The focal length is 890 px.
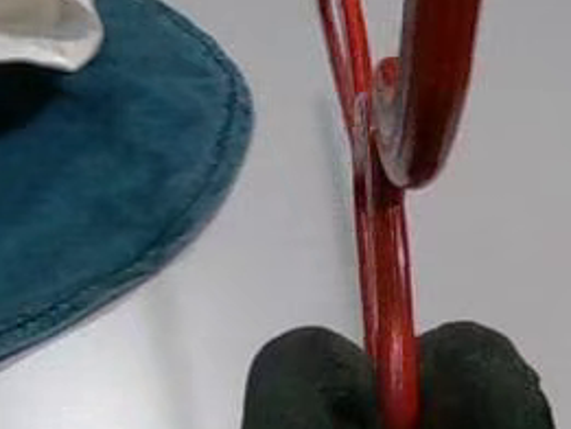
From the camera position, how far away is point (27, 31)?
310 mm

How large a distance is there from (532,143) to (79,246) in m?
0.169

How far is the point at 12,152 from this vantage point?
0.313 meters

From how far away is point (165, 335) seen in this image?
0.823 feet

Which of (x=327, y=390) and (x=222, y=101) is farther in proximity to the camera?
(x=222, y=101)

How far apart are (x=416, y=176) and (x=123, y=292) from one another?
207 millimetres

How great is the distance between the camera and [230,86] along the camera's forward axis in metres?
0.349

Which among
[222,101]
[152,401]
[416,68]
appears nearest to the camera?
[416,68]

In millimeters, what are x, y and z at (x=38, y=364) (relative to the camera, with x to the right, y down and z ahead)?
(-68, 42, 243)

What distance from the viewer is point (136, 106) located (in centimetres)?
33.4

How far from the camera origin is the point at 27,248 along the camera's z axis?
275 mm

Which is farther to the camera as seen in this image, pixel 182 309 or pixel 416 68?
pixel 182 309

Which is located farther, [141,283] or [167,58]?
[167,58]

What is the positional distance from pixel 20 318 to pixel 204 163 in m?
0.088

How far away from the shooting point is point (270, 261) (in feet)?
0.903

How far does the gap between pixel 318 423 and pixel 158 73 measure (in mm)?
294

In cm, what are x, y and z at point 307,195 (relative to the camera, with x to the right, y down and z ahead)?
(0.9, -0.6, 30.2)

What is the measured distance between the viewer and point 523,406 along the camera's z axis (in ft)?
0.247

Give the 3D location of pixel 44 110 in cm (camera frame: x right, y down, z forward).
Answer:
(-8.8, -3.8, 33.1)

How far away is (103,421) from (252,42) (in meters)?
0.207

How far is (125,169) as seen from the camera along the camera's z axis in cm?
30.4

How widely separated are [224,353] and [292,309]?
0.085 feet

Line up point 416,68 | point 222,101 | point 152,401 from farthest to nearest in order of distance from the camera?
point 222,101 → point 152,401 → point 416,68
